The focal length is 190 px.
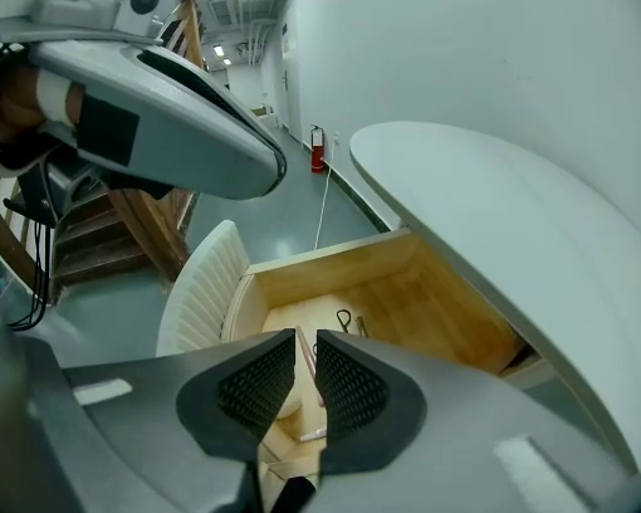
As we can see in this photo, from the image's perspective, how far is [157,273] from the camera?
1.025 m

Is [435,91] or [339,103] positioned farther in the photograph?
[339,103]

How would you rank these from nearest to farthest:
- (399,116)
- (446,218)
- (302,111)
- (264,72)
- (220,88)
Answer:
(220,88) → (446,218) → (399,116) → (302,111) → (264,72)

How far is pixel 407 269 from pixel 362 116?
1.103 metres

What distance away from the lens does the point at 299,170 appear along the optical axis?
193.6 cm

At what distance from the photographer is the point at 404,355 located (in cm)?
7.8

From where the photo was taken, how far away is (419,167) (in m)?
0.134

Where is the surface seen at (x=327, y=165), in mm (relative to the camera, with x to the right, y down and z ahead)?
(75, -912, 1777)

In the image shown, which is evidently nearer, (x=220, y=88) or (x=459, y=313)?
(x=220, y=88)

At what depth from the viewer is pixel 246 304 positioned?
206mm

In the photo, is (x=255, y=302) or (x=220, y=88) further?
(x=255, y=302)

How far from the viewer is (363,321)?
282mm

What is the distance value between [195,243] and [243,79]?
446.3cm

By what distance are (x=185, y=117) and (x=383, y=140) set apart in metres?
0.210

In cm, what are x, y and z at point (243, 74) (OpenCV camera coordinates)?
(-172.9, -411.7, 302.6)

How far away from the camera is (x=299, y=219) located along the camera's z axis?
1380 millimetres

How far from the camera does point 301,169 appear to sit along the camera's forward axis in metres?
1.961

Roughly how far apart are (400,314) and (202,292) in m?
0.271

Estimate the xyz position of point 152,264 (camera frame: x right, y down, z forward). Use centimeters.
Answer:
(-116.8, 7.8, 106.1)

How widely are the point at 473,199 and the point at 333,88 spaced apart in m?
1.662

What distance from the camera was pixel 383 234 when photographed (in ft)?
0.881

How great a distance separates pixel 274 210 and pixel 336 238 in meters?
0.572

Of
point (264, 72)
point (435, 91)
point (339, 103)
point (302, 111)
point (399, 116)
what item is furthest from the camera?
point (264, 72)
